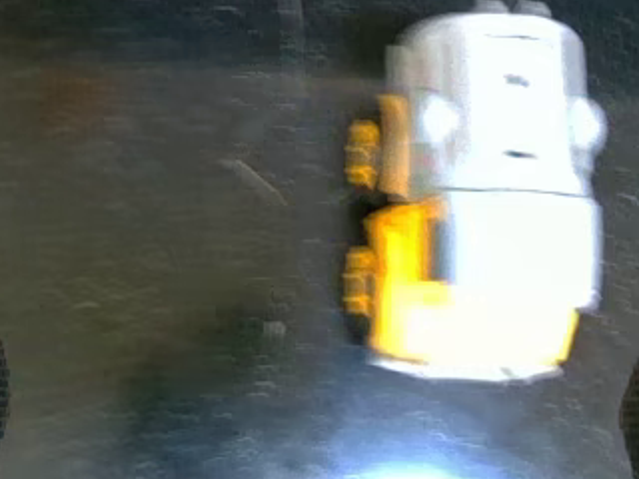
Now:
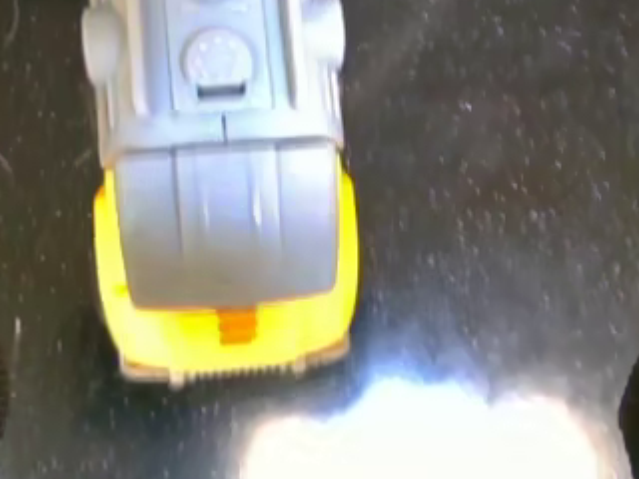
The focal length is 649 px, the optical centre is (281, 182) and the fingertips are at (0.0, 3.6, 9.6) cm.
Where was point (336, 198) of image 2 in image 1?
[594, 237]
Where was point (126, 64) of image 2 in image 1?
[456, 131]
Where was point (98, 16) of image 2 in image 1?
[436, 97]
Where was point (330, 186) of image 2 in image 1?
[591, 228]
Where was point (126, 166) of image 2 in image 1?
[455, 198]
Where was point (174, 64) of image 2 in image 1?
[490, 135]
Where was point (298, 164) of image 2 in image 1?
[570, 210]
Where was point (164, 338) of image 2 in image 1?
[437, 331]
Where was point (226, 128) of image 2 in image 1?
[522, 180]
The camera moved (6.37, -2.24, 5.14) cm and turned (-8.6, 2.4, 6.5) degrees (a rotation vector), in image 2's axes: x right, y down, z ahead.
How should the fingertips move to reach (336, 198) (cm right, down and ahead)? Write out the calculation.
Same point in image 1: (594, 237)
Lens distortion: small
Corrected for the turn = (594, 237) rotated by (8.6, -2.4, -6.5) degrees = (561, 106)
Shift in x = 561 - 336 = 225 px
Pixels from centre = 561 - 281 = 280 px
Depth = (focal length × move right - pixels from centre × move ahead) / shift = (649 × 6.37 - 280 × 5.14) / 225 = (4134.13 - 1439.2) / 225 = 2694.93 / 225 = 12.0 cm
Right of the camera = (x - centre x) × depth / focal length = (336 - 281) × 12.0 / 649 = 1.0 cm
Down from the camera = (y - centre y) × depth / focal length = (198 - 182) × 12.0 / 649 = 0.3 cm
Offset = (right, down, depth) - fingertips = (1.0, 0.3, 12.0) - (0.0, 3.6, 9.6) = (1.0, -3.3, 2.4) cm
If I closed now, would that point be between the fingertips? no
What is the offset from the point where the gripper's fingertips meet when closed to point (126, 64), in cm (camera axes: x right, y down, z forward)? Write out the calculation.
Same point in image 1: (456, 131)
Lens distortion: small
Corrected for the turn = (456, 131) rotated by (8.6, -2.4, -6.5) degrees = (419, 14)
Shift in x = 419 - 126 = 293 px
Pixels from centre = 419 - 281 = 138 px
Depth = (focal length × move right - pixels from centre × move ahead) / shift = (649 × 6.37 - 138 × 5.14) / 293 = (4134.13 - 709.32) / 293 = 3424.81 / 293 = 11.7 cm
Right of the camera = (x - centre x) × depth / focal length = (126 - 281) × 11.7 / 649 = -2.8 cm
Down from the camera = (y - centre y) × depth / focal length = (64 - 182) × 11.7 / 649 = -2.1 cm
Offset = (right, down, depth) - fingertips = (-2.8, -2.1, 11.7) - (0.0, 3.6, 9.6) = (-2.8, -5.7, 2.1) cm
If I closed now, would that point be between the fingertips? no
